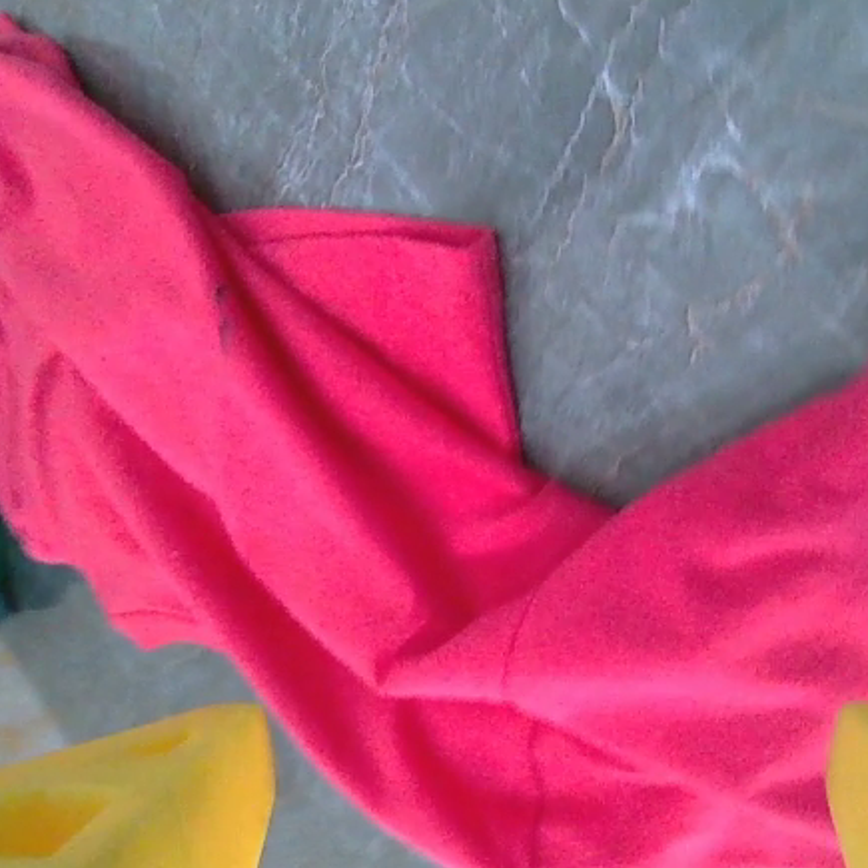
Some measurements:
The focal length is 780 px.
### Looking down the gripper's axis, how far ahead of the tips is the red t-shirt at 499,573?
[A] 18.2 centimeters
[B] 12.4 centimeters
[B]

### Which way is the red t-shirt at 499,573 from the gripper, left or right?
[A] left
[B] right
[A]

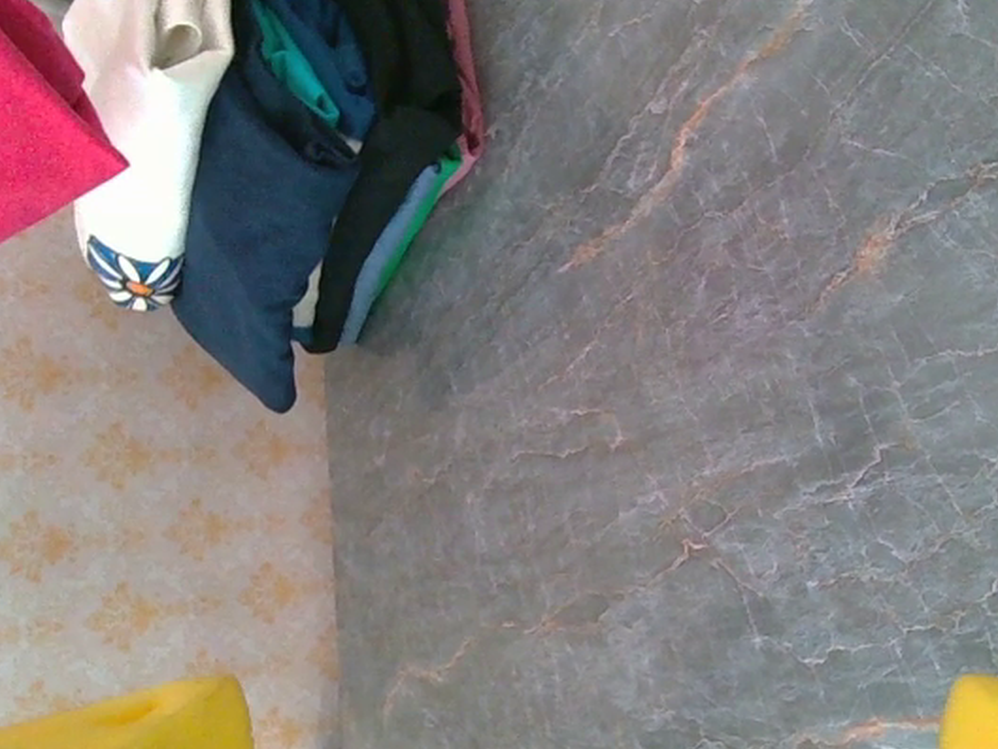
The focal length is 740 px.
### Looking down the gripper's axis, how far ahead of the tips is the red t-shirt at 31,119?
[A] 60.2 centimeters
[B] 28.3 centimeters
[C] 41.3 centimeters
[B]

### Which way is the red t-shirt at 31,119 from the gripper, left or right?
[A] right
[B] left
[B]

